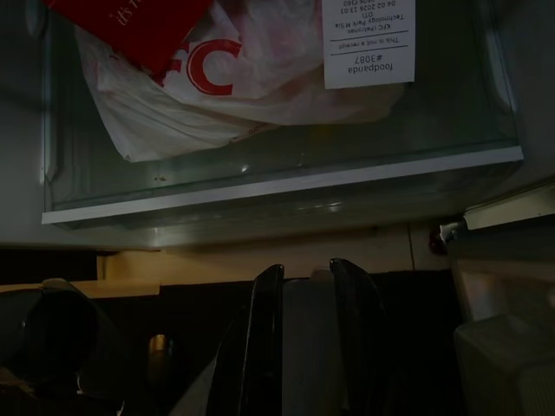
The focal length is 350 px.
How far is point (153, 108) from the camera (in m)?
0.19
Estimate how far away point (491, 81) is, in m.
0.22
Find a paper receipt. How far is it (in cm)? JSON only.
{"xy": [368, 44], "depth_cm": 15.2}
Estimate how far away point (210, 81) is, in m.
0.17
